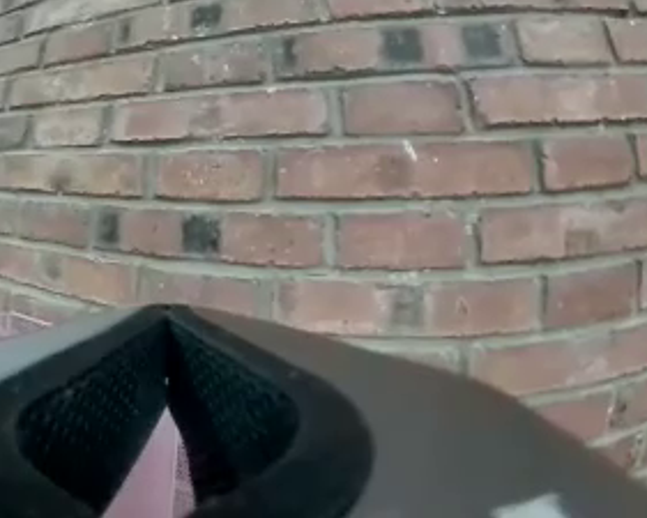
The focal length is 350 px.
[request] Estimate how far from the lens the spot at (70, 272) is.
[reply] About 32.0 cm from the camera.
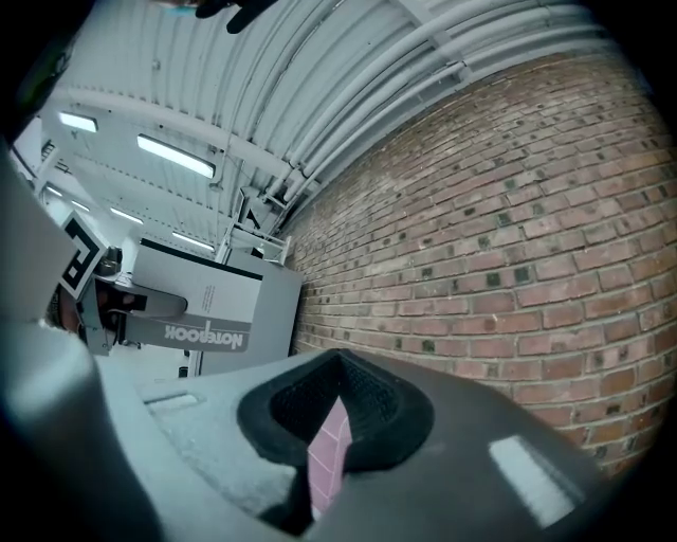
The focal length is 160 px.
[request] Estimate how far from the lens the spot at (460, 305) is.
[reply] About 38.4 cm from the camera.
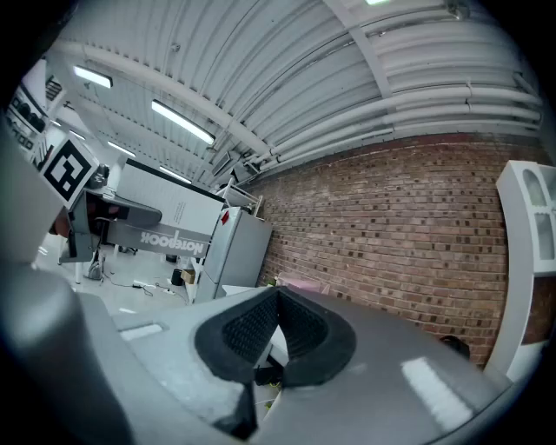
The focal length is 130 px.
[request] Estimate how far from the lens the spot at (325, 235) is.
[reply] About 122.3 cm from the camera.
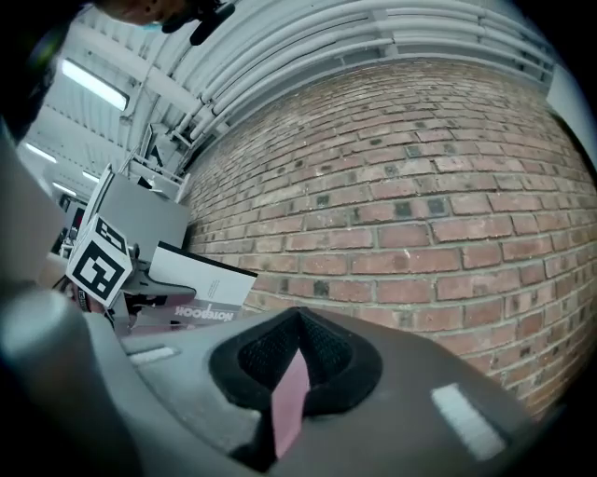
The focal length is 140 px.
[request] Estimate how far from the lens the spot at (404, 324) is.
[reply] About 21.4 cm from the camera.
